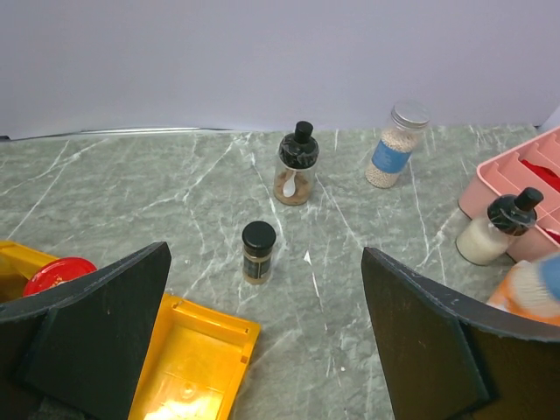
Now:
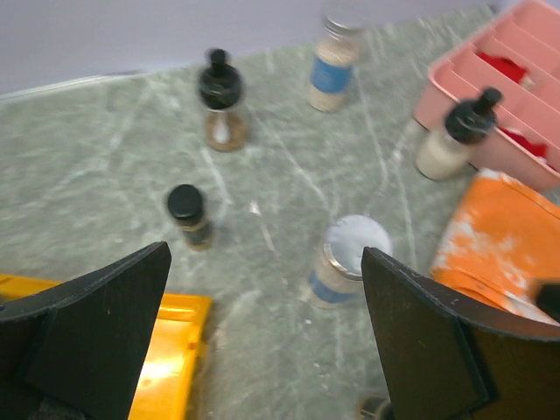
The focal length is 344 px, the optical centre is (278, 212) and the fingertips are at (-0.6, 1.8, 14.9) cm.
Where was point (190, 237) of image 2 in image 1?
[250, 269]
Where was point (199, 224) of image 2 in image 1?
[265, 258]
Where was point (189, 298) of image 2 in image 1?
[242, 322]
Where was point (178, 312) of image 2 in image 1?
[230, 332]
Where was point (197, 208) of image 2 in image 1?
[269, 242]
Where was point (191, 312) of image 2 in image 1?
[242, 334]
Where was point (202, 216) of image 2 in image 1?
[270, 251]
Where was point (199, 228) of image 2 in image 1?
[262, 262]
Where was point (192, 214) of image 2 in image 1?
[264, 246]
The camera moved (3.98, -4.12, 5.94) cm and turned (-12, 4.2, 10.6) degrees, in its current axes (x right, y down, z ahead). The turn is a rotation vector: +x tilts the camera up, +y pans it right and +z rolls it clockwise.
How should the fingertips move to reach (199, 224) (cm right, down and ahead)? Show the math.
In image 1: (265, 258)
Lens distortion: small
Without the rotation = (265, 258) rotated by (12, -4.2, -10.6) degrees = (242, 190)
Parallax in x = 242 - 199 = 43 px
Pixels from centre = 242 - 278 = -36 px
Depth = (focal length * move right - pixels from centre * move ahead) / parallax = (344 * 3.98 - (-36) * 5.94) / 43 = (1369.12 - (-213.84)) / 43 = 1582.96 / 43 = 36.8 cm
Right of the camera = (x - centre x) * depth / focal length = (199 - 278) * 36.8 / 344 = -8.5 cm
Down from the camera = (y - centre y) * depth / focal length = (224 - 212) * 36.8 / 344 = 1.3 cm
Offset = (right, down, depth) - fingertips = (-8.5, 1.3, 36.8) - (-0.6, 1.8, 14.9) = (-7.9, -0.5, 21.9) cm
If I closed now, would that point be between the fingertips? no
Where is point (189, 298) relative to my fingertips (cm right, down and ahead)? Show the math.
In image 1: (242, 322)
Lens distortion: small
Without the rotation = (242, 322) rotated by (12, -4.2, -10.6) degrees = (232, 254)
Parallax in y = 254 - 298 = -44 px
Pixels from centre = 254 - 212 = 42 px
Depth = (focal length * move down - pixels from centre * move ahead) / parallax = (344 * (-4.12) - 42 * 5.94) / (-44) = (-1417.28 - 249.48) / (-44) = -1666.76 / (-44) = 37.9 cm
Right of the camera = (x - centre x) * depth / focal length = (189 - 278) * 37.9 / 344 = -9.8 cm
Down from the camera = (y - centre y) * depth / focal length = (298 - 212) * 37.9 / 344 = 9.5 cm
Offset = (right, down, depth) - fingertips = (-9.8, 9.5, 37.9) - (-0.6, 1.8, 14.9) = (-9.2, 7.7, 23.0) cm
If I closed now, would that point be between the fingertips? no
